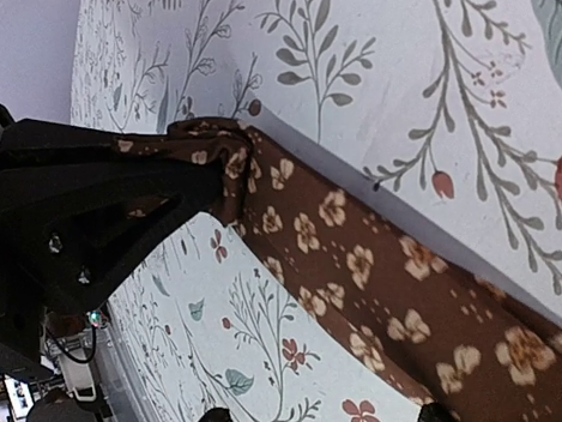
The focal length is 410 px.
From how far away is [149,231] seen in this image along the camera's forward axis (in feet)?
0.479

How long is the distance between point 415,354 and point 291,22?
9.8 cm

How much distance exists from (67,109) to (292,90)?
614 mm

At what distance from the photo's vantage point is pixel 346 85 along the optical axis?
0.100 m

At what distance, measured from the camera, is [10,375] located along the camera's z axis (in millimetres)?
123

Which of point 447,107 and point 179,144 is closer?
point 447,107

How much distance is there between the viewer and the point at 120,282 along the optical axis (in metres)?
0.150

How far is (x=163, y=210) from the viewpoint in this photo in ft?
0.479

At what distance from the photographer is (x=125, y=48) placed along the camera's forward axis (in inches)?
10.53

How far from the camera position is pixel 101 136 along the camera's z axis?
131 millimetres

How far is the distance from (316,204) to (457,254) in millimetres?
41

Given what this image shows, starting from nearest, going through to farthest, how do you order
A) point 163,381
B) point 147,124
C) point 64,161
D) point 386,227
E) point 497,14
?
1. point 497,14
2. point 386,227
3. point 64,161
4. point 147,124
5. point 163,381

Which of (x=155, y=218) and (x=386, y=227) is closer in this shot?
(x=386, y=227)

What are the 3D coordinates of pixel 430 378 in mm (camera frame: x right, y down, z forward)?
(34, 39, 85)

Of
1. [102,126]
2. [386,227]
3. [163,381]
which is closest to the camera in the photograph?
[386,227]

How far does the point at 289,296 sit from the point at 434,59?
88 millimetres

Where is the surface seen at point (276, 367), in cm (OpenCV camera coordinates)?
(-0.3, 6.0, 15.0)

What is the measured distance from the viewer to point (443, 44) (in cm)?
7.5

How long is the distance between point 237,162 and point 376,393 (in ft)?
0.276

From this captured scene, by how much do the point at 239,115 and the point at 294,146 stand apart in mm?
34

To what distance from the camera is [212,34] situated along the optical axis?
155 millimetres

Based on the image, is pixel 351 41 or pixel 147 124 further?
pixel 147 124

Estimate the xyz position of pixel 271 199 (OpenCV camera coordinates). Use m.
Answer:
(-0.003, -0.004, 0.128)
